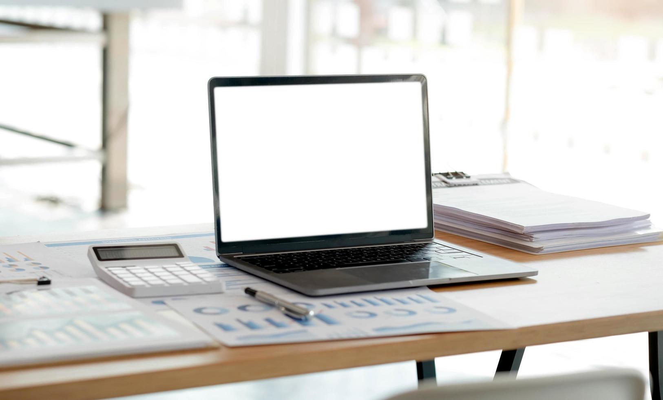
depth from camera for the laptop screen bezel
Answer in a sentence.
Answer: The laptop screen bezel is at a depth of 1.35m.
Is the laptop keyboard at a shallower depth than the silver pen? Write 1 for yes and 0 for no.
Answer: 0
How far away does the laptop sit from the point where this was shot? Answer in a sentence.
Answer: The estimated depth of the laptop from the camera is 1.37m.
